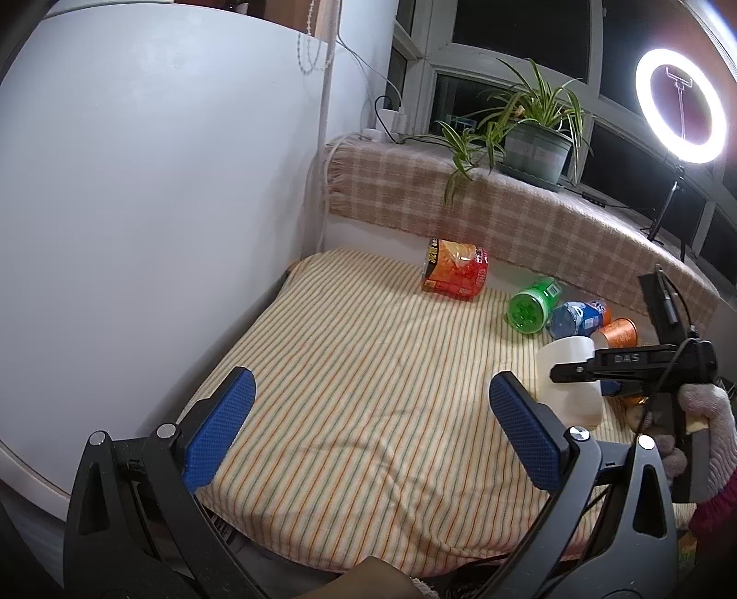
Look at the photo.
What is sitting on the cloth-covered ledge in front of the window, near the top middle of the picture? A potted plant
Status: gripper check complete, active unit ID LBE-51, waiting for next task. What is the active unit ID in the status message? The active unit ID is LBE-51.
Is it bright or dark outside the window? It is dark outside the window.
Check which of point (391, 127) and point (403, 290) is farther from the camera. point (391, 127)
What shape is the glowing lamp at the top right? A ring
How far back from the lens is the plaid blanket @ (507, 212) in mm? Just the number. 409
